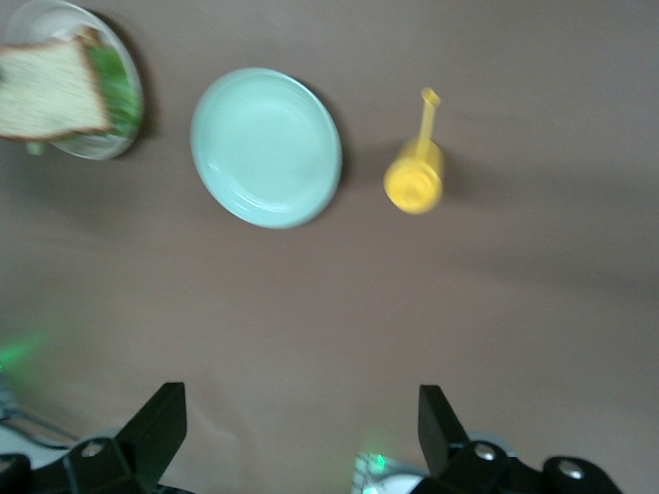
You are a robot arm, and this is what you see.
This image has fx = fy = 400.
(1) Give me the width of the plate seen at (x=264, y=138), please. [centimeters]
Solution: Around 20.6 centimeters.
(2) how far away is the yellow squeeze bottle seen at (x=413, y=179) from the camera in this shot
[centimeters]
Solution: Around 35.2 centimeters.
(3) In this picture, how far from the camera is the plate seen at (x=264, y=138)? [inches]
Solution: Around 20.5 inches.
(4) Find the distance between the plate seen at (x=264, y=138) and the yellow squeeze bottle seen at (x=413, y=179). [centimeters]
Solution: Around 24.8 centimeters.
